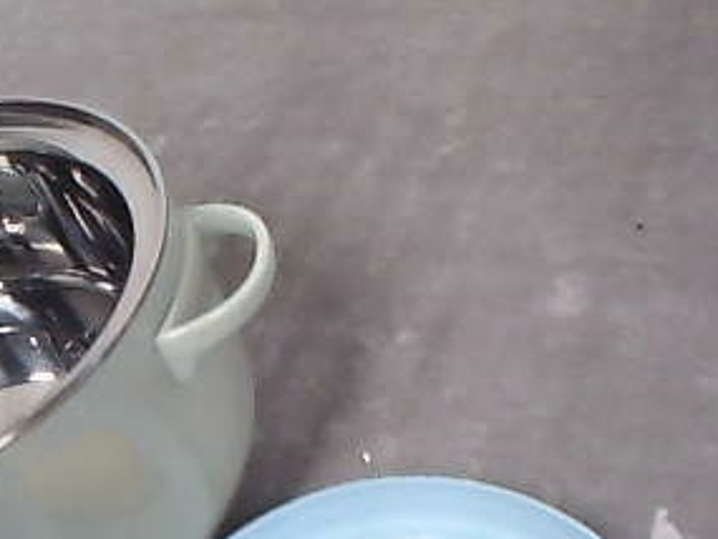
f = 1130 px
Prompt: The open steamer at (119, 434) — depth? Measure in cm. A rough figure will do.
Response: About 38 centimetres.

Prompt: Depth to point (447, 200), please. Measure in cm. A rough figure will do.
Response: About 60 centimetres.

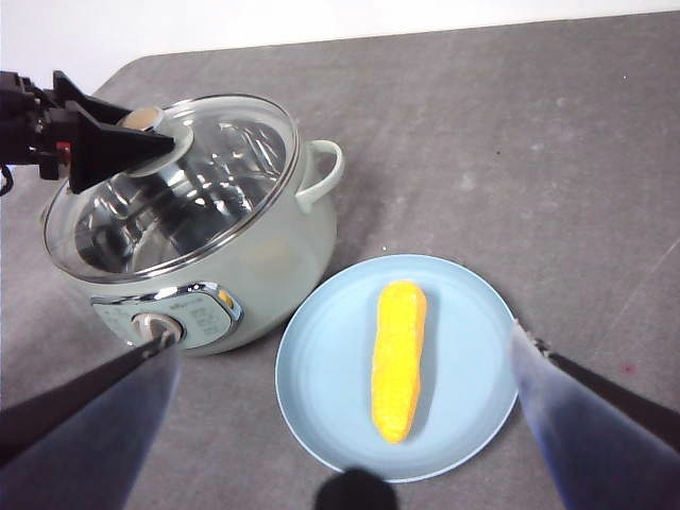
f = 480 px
Prompt: The plate at (320, 384) — depth? Measure in cm. A rough figure will do.
Response: About 41 centimetres.

Prompt: Depth to point (29, 342), please. Measure in cm. A rough figure will do.
Response: About 53 centimetres.

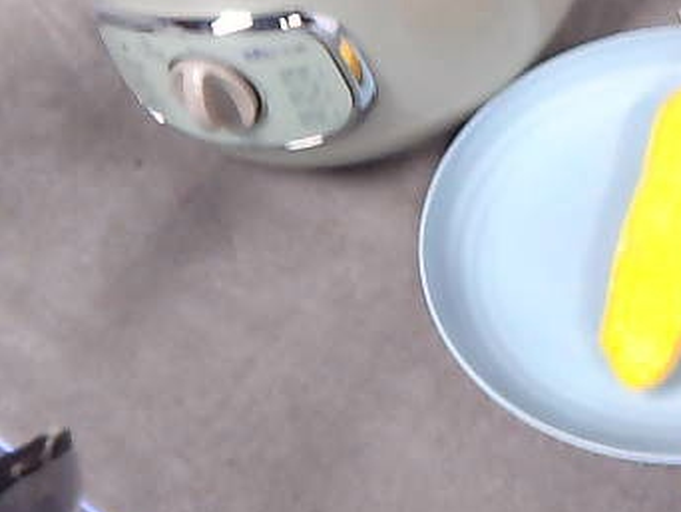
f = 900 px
Prompt: The plate at (520, 246) — depth? Measure in cm. A rough figure will do.
Response: About 39 centimetres.

Prompt: Depth to point (64, 493), please. Measure in cm. A rough figure will do.
Response: About 10 centimetres.

